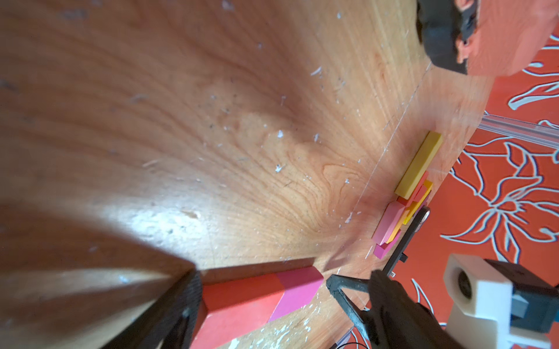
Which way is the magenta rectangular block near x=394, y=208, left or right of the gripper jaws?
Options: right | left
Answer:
right
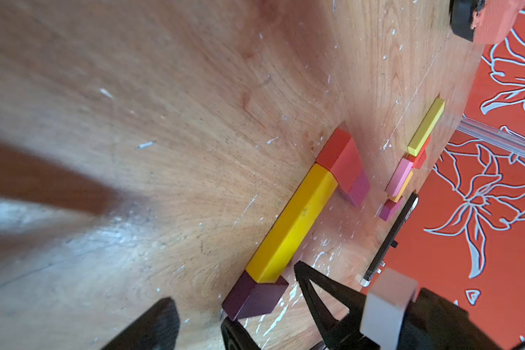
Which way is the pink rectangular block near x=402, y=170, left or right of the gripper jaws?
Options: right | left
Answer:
right
